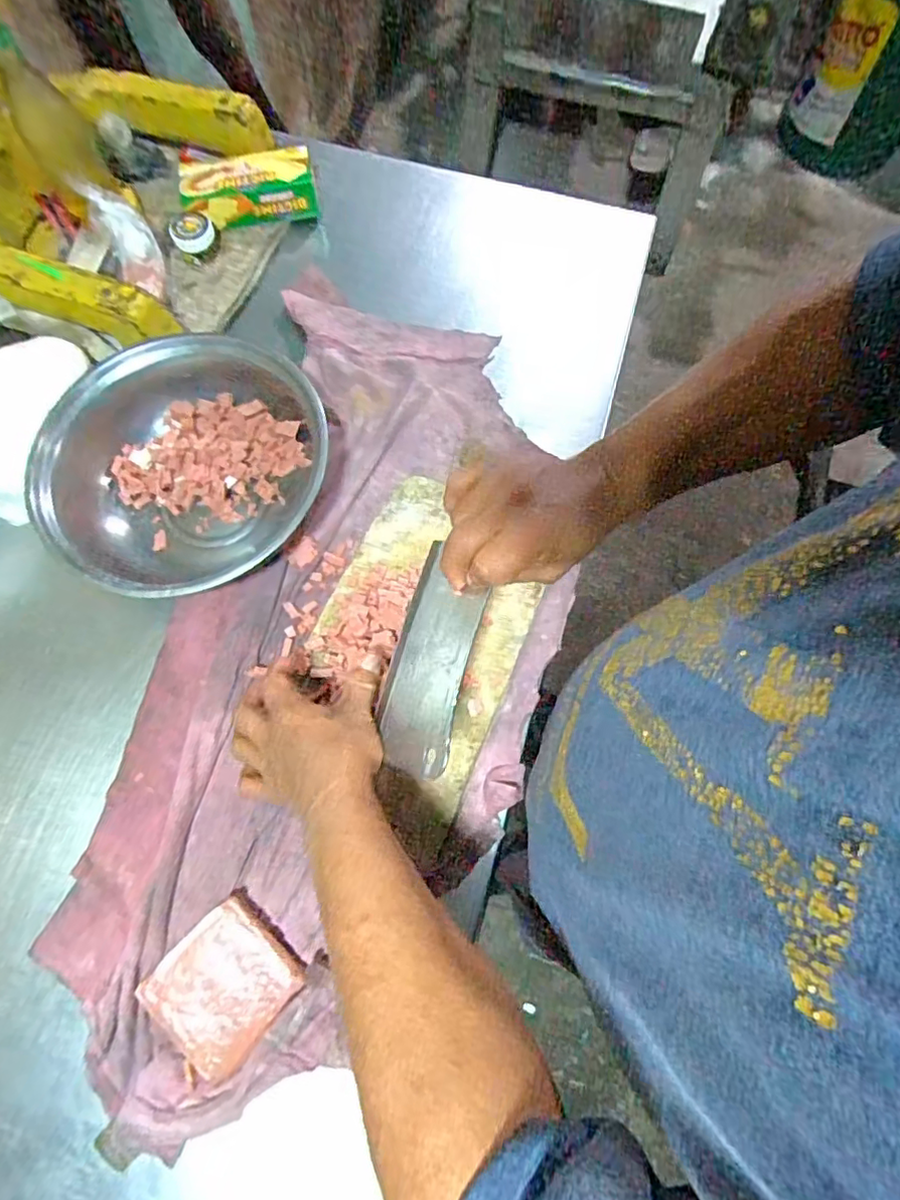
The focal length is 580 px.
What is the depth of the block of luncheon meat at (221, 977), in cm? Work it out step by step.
Opposite edges: (279, 935), (170, 1044)
Actual size ≈ 12.9 cm
Size in pixels = √((279 − 170)² + (1044 − 935)²) = 154 px
Depth = focal length × actual size ÷ size in pixels = 580 × 12.9 ÷ 154 = 48.6 cm
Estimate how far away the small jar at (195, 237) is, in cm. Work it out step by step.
Opposite edges: (168, 236), (218, 236)
Actual size ≈ 6.1 cm
Size in pixels = 218 − 168 = 50 px
Depth = focal length × actual size ÷ size in pixels = 580 × 6.1 ÷ 50 = 70.8 cm
